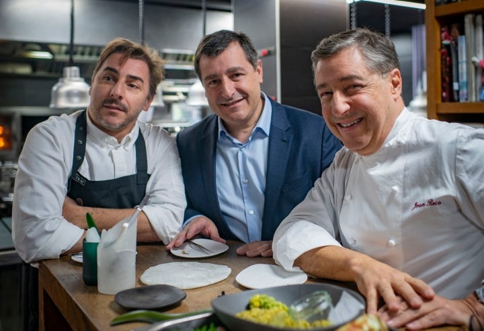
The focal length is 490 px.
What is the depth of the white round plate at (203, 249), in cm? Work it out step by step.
Edge pixels: (169, 251), (228, 246)
True size ≈ 23.7 cm
Size in the image = sqrt((228 - 169)^2 + (251 - 246)^2) = 59 px
Depth = focal length * true size / size in the image = 490 * 23.7 / 59 = 196.8 cm
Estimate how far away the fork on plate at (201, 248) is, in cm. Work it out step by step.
Edge pixels: (187, 241), (212, 252)
True size ≈ 10.9 cm
Size in the image = sqrt((212 - 187)^2 + (252 - 241)^2) = 27 px
Depth = focal length * true size / size in the image = 490 * 10.9 / 27 = 197.8 cm
